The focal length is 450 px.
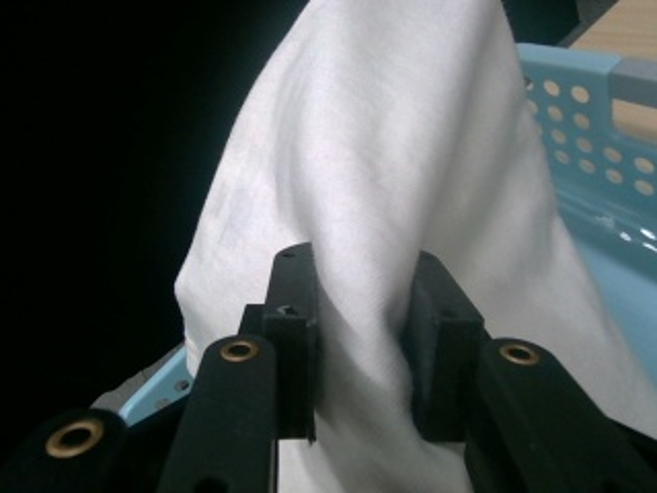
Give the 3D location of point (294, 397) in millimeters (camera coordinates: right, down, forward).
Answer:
(-6, 26, 76)

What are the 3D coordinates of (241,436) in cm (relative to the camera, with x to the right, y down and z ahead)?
(-1.0, 2.2, 5.2)

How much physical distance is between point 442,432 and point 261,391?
3.3 cm

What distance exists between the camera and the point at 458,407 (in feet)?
0.24

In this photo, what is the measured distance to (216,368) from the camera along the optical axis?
6.3 centimetres

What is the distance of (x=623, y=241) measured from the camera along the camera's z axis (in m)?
0.24

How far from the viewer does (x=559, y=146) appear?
250mm

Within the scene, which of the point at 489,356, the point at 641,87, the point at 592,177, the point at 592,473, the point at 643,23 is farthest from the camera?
the point at 643,23

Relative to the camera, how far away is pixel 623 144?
0.708 ft

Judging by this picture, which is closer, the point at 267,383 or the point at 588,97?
the point at 267,383

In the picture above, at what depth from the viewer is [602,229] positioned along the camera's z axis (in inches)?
9.70

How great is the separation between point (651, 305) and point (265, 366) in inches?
8.85

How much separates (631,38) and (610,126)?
146 millimetres

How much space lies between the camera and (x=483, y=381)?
66 mm

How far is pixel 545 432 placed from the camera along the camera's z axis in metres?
0.05

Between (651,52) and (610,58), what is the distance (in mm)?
133

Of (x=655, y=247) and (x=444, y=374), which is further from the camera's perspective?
(x=655, y=247)

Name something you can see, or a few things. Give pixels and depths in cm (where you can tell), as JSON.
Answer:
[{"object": "white cloth", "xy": [387, 132]}, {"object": "basket", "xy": [625, 251], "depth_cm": 23.6}]
